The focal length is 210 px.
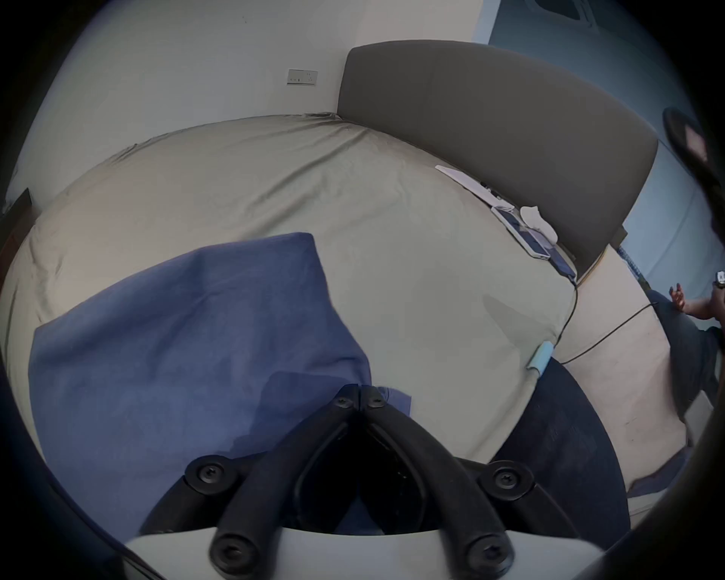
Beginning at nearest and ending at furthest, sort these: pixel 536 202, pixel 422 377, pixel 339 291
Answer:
pixel 422 377, pixel 339 291, pixel 536 202

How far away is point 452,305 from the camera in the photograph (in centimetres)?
19.3

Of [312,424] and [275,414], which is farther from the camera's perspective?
[275,414]

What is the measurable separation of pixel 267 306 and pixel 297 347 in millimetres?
40

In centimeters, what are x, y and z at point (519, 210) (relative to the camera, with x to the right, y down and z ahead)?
(44.8, -23.2, 48.4)

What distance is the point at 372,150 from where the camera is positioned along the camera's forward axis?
511 mm

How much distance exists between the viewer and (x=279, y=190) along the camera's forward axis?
266 mm

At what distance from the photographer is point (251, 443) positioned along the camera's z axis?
91 mm

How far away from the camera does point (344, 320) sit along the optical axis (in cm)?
15.8

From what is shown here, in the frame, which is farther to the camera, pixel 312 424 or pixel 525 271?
pixel 525 271

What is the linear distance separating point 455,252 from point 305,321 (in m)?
0.20

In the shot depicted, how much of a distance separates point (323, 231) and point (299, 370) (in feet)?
0.49

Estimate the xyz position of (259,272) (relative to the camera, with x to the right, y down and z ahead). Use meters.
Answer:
(-0.085, -0.015, 0.164)

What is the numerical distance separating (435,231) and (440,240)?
0.063ft

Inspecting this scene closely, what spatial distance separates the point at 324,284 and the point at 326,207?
13.0 centimetres

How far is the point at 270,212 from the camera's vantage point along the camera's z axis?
0.23 metres

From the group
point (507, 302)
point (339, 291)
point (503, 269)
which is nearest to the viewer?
point (339, 291)

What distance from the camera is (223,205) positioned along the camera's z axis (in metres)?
0.22

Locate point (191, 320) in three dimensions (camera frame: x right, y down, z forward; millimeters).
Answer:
(-128, 22, 126)

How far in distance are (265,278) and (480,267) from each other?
0.24 meters

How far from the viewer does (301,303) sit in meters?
0.16

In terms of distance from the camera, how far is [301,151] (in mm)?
404

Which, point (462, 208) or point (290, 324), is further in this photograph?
point (462, 208)
